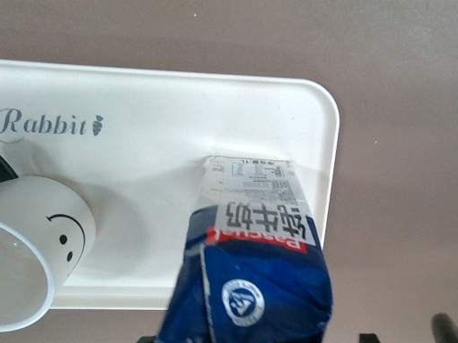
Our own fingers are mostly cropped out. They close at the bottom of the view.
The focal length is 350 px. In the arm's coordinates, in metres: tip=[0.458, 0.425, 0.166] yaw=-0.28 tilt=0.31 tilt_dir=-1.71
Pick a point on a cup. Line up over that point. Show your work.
Cup: at (44, 226)
Going straight down, the gripper lands at: (259, 206)
Gap right in the image: about -0.148 m
Gap up in the image: about 0.019 m, after correcting for the viewing angle (in raw pixels, the point is below the landing spot)
Image right, in the arm's axes = (cos(yaw), sin(yaw)) = (cos(-0.28), sin(-0.28)) = (0.961, -0.276)
Image up, in the arm's axes = (-sin(yaw), cos(yaw)) = (0.276, 0.961)
Move = gap right * image right + gap up * image up = -0.148 * (0.961, -0.276) + 0.019 * (0.276, 0.961) = (-0.137, 0.059) m
Target = tip + move = (0.458, 0.425) + (-0.137, 0.059) = (0.321, 0.484) m
Distance to move = sqrt((-0.137)^2 + 0.059^2) = 0.149 m
Lined up before the move (within 0.02 m)? 0.149 >= 0.02, so no
